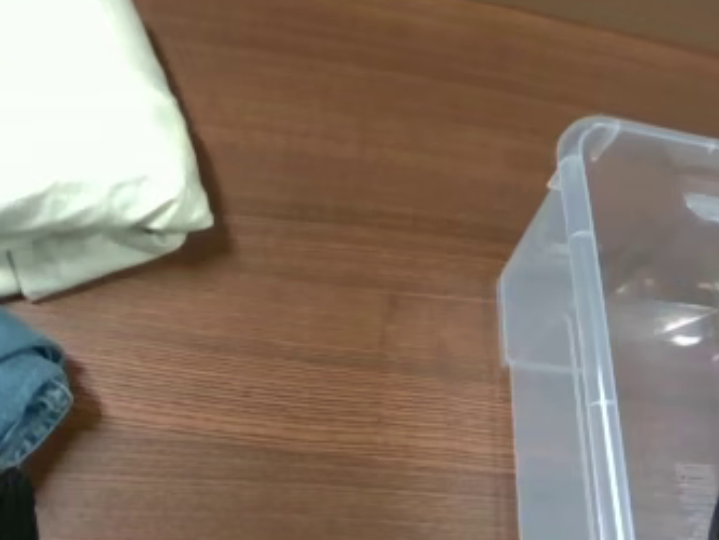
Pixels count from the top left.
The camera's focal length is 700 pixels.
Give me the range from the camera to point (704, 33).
Approximately 59.1 cm.
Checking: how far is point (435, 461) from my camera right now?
Approximately 39.7 cm.
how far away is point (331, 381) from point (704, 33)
Approximately 45.4 cm.
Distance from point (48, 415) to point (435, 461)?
Approximately 20.3 cm.
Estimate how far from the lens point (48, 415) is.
Approximately 33.6 cm.
